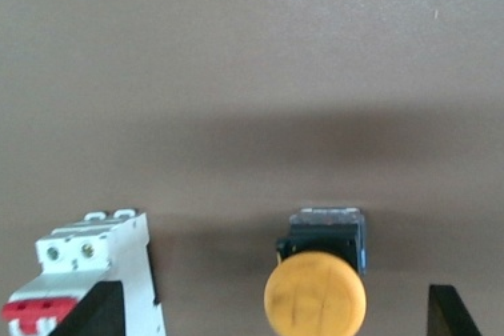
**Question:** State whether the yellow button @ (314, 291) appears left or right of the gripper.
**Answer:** right

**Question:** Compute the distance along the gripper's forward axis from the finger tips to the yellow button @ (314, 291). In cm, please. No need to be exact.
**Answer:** 3 cm

